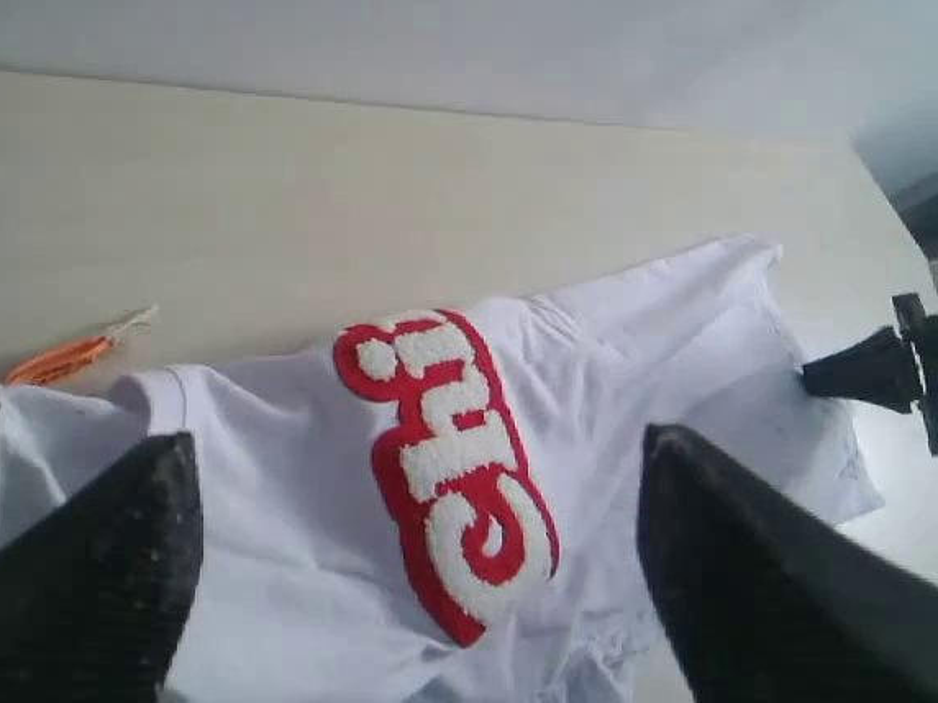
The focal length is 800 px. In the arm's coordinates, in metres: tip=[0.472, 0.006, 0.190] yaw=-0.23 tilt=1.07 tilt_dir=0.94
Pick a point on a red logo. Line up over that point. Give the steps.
Red logo: pixel (451, 469)
Going straight down, the gripper lands at: (31, 663)
Error right in the image: about 0.170 m
Error up in the image: about 0.098 m
Image right, in the arm's axes = (cos(yaw), sin(yaw)) = (cos(-0.23), sin(-0.23)) = (0.974, -0.228)
Image up, in the arm's axes = (-sin(yaw), cos(yaw)) = (0.228, 0.974)
Move = error right * image right + error up * image up = 0.170 * (0.974, -0.228) + 0.098 * (0.228, 0.974) = (0.188, 0.057) m
Target = tip + move = (0.472, 0.006) + (0.188, 0.057) = (0.660, 0.063) m
Distance to move = sqrt(0.188^2 + 0.057^2) = 0.196 m
Lined up before moving (within 0.02 m)? 0.196 >= 0.02, so no
